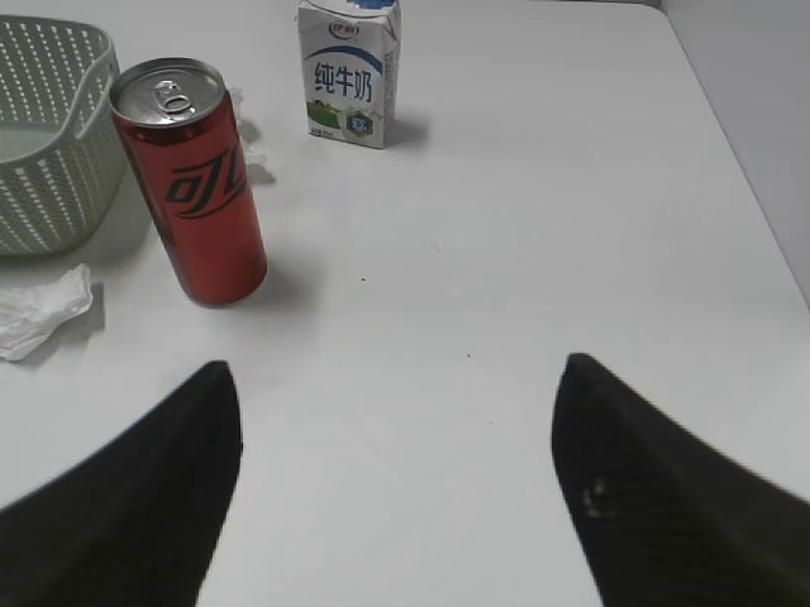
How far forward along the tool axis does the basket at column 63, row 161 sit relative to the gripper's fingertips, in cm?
26.1
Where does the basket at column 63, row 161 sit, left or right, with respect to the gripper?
left
